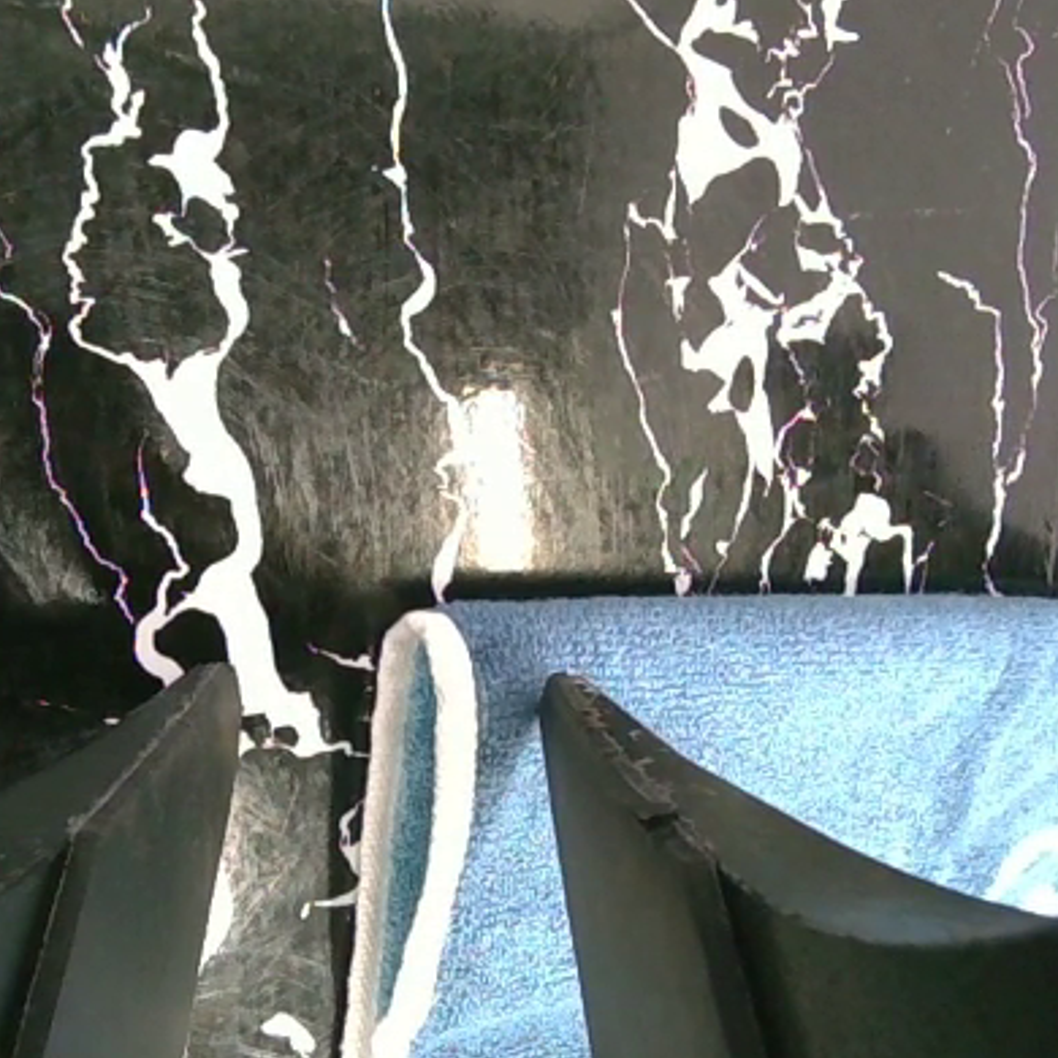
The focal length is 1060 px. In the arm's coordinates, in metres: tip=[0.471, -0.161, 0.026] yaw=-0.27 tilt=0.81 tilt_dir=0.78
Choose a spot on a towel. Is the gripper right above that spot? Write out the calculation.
Towel: pixel (1034, 755)
Where the gripper would land: (356, 683)
Offset right in the picture: about 0.157 m
Offset up in the picture: about -0.033 m
Picture right, in the arm's axes = (cos(yaw), sin(yaw)) = (cos(-0.27), sin(-0.27)) = (0.964, -0.267)
Picture up, in the arm's axes = (-sin(yaw), cos(yaw)) = (0.267, 0.964)
Move = offset right * picture right + offset up * picture up = 0.157 * (0.964, -0.267) + (-0.033) * (0.267, 0.964) = (0.143, -0.074) m
Goal = tip + move = (0.471, -0.161) + (0.143, -0.074) = (0.614, -0.235) m
Distance to move = sqrt(0.143^2 + (-0.074)^2) = 0.161 m
Lined up (within 0.02 m)? 0.161 >= 0.02, so no
